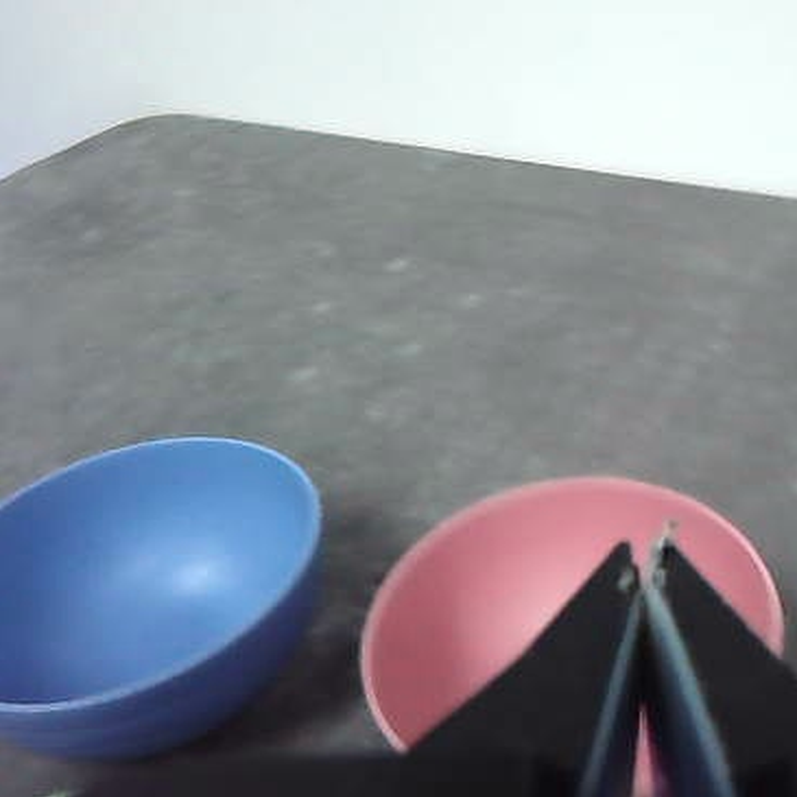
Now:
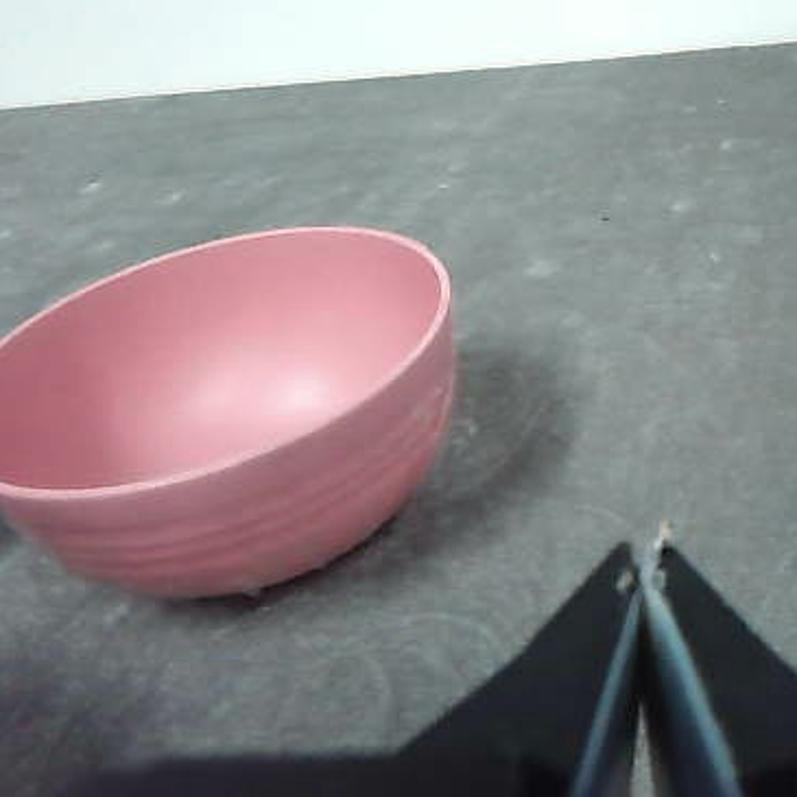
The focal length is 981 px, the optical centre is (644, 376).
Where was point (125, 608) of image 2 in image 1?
out of view
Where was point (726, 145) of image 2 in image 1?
out of view
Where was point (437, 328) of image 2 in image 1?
hidden
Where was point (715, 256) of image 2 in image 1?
out of view
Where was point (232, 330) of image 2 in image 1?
[563, 552]
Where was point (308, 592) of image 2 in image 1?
out of view
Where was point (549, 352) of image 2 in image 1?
out of view
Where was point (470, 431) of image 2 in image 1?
hidden
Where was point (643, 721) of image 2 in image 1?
on the gripper
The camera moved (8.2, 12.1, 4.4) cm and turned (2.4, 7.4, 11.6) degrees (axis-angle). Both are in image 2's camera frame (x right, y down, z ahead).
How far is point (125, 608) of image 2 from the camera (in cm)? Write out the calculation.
Same point in image 1: out of view, so can't triangulate
Depth ≈ 31.6 cm
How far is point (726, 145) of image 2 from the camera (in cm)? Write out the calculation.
Same point in image 1: out of view, so can't triangulate
Depth ≈ 58.3 cm
